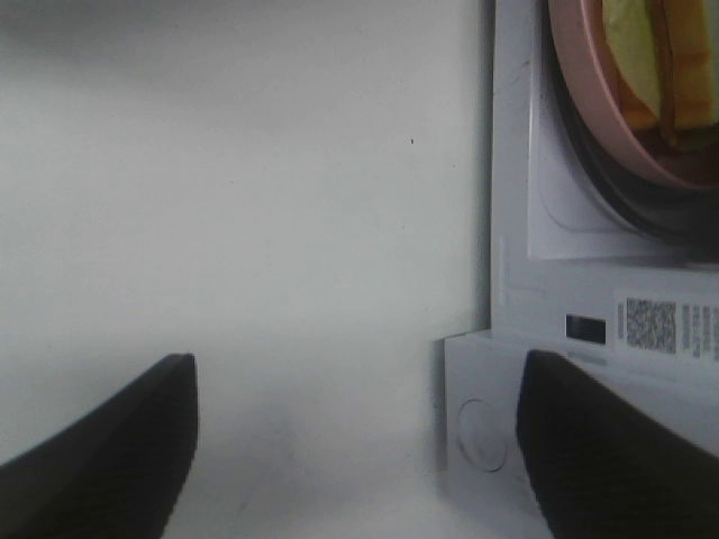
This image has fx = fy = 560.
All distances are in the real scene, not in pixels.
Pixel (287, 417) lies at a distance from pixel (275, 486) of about 35 millimeters.
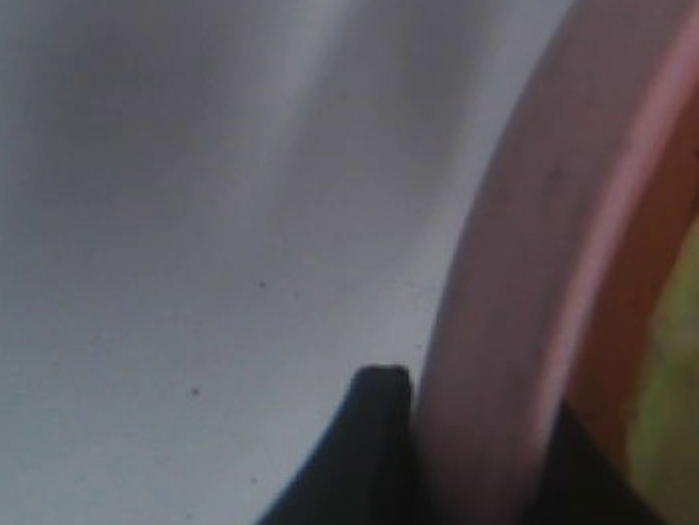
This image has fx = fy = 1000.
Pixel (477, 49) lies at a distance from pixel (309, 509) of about 182 millimeters.
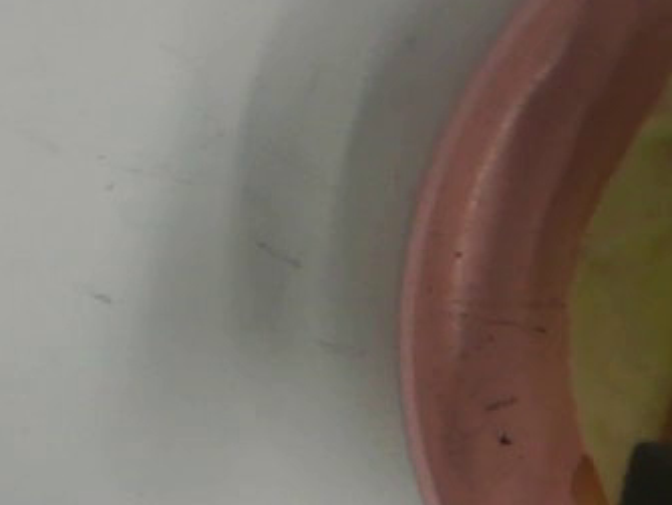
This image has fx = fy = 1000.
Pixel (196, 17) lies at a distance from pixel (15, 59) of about 41 millimeters.
